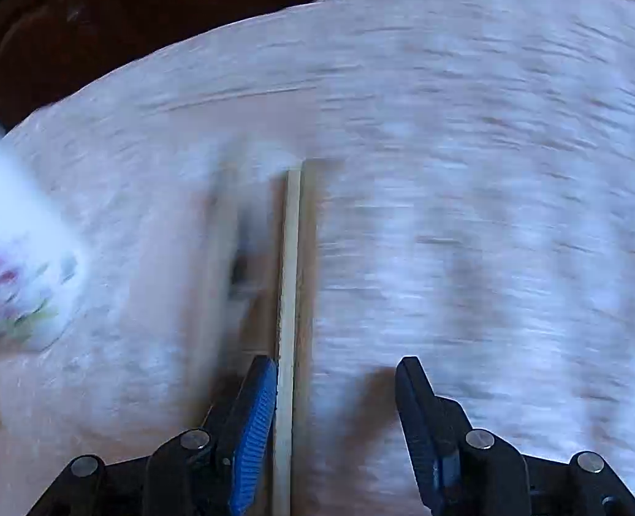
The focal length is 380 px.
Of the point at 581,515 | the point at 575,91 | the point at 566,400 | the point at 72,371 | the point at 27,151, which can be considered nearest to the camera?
the point at 581,515

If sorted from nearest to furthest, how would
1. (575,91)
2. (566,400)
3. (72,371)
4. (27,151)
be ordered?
1. (566,400)
2. (575,91)
3. (72,371)
4. (27,151)

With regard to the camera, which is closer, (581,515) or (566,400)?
(581,515)

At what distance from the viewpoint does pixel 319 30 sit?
0.560 ft

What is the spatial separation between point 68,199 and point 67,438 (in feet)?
0.569

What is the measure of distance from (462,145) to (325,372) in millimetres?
111

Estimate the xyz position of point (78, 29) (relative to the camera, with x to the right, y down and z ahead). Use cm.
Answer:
(-46.3, -44.7, 52.3)

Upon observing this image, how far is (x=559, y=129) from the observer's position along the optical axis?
136mm

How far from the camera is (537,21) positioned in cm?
13.5

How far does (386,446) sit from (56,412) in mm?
175

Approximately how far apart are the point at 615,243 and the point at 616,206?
0.018 m

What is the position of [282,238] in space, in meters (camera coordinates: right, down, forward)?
(-0.015, -0.008, 0.162)

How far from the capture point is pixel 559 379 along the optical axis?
0.341 ft

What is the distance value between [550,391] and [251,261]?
0.128 meters

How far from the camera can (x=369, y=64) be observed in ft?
0.538

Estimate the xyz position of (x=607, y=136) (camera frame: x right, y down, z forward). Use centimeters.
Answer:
(12.9, -5.6, 12.6)

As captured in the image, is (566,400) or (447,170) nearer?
(566,400)

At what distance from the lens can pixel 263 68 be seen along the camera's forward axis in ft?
0.594

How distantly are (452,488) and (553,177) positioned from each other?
0.131 m

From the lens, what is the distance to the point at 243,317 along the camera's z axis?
15.1cm

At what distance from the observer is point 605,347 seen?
102 mm

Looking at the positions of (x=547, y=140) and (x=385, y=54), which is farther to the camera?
(x=385, y=54)

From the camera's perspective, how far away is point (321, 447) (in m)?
0.118
